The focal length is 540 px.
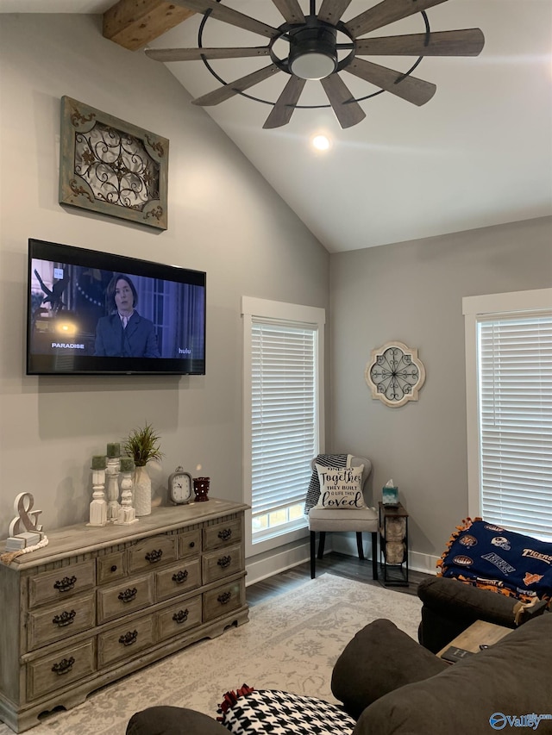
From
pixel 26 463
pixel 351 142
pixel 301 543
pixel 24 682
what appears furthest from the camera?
pixel 301 543

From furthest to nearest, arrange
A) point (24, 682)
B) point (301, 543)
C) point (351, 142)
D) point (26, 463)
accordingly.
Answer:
point (301, 543)
point (351, 142)
point (26, 463)
point (24, 682)

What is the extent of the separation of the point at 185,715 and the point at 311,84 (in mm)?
3468

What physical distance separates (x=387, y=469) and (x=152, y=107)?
10.9ft

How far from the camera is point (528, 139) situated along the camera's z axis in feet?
11.0

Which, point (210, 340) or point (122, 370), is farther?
point (210, 340)

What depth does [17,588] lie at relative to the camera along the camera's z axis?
7.72ft

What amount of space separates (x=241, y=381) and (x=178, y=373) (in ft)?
2.27

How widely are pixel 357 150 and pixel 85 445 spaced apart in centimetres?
271

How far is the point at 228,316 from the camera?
4.01 meters

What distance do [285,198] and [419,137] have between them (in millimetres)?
1315

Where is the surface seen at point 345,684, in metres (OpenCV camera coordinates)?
(0.21, 0.97, 1.64)

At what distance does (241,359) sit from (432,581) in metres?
2.14

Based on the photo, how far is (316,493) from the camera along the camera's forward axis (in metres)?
4.51

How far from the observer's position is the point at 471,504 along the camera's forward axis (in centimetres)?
411

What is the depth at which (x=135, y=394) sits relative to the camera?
133 inches

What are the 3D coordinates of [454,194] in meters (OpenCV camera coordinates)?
(1.31, -1.27, 3.94)

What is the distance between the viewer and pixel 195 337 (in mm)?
3617

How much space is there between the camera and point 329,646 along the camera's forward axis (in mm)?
3117

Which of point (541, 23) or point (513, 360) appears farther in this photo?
point (513, 360)

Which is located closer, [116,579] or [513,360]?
[116,579]

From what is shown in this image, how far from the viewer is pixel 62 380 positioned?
2.97m

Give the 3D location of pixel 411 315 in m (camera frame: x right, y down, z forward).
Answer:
(1.14, -0.44, 4.51)
